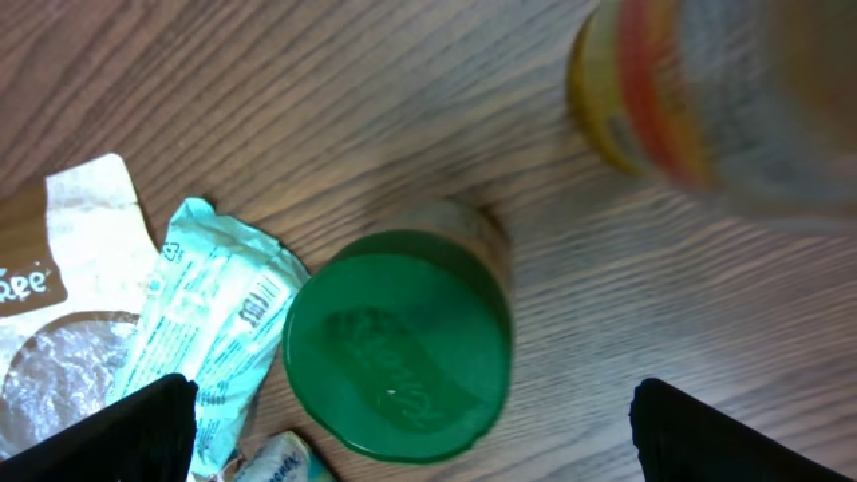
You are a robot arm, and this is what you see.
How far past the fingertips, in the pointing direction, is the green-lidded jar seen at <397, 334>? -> Approximately 2.1 centimetres.
